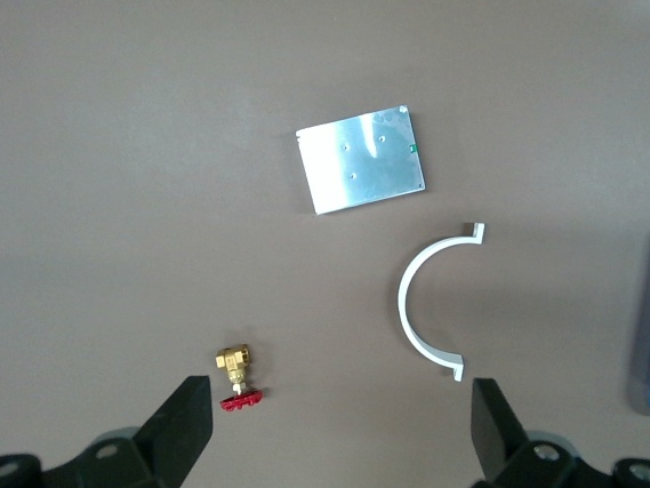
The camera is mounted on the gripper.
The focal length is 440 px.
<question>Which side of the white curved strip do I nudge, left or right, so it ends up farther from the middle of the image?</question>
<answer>left</answer>
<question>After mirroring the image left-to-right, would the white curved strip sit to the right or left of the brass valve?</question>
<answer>left</answer>
